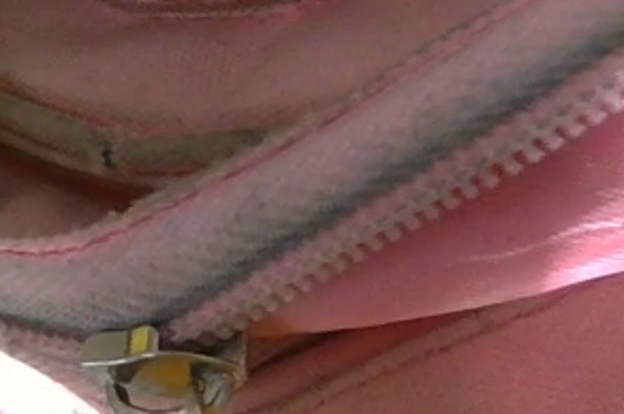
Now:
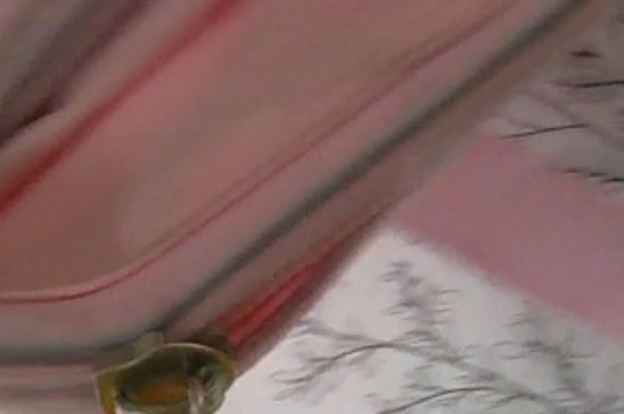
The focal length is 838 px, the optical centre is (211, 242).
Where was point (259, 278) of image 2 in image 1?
moved
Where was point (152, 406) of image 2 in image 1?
moved
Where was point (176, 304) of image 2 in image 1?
moved
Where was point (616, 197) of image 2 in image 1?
out of view
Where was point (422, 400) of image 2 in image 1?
out of view
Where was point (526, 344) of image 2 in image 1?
out of view
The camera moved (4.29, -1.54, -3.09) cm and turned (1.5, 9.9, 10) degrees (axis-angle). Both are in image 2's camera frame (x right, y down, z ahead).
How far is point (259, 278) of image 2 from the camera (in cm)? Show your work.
In image 1: it moved, so can't triangulate
Depth ≈ 8.3 cm
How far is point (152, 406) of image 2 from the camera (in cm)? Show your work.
In image 1: it moved, so can't triangulate
Depth ≈ 8.3 cm
